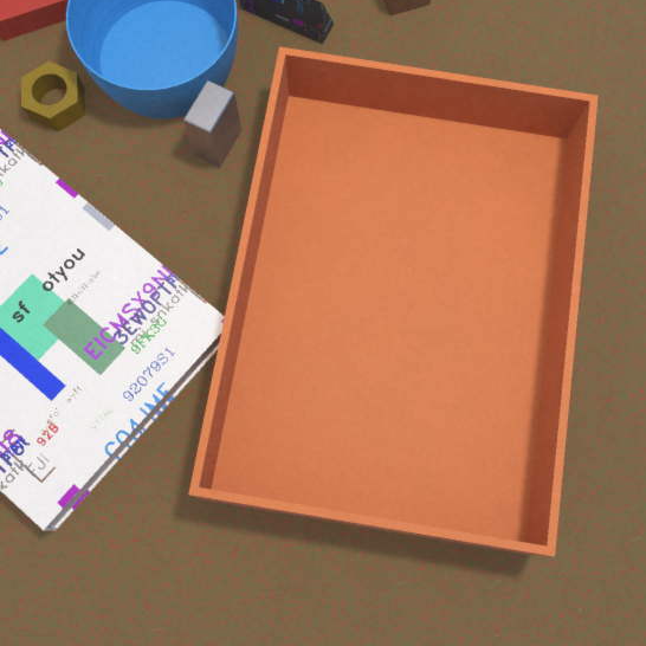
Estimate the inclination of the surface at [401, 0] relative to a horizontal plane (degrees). around 90 deg
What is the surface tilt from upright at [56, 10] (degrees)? around 1 deg
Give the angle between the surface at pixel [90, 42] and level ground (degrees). around 77 deg
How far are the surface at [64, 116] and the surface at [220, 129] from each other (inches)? around 5 inches
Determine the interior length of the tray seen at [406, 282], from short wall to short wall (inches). around 11 inches
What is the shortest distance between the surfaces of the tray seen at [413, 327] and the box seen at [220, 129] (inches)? around 1 inch
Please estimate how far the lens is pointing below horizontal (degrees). around 76 deg
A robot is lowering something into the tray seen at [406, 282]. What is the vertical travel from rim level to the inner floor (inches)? around 2 inches
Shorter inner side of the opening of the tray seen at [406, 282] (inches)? around 8 inches
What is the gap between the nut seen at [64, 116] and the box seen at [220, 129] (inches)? around 3 inches
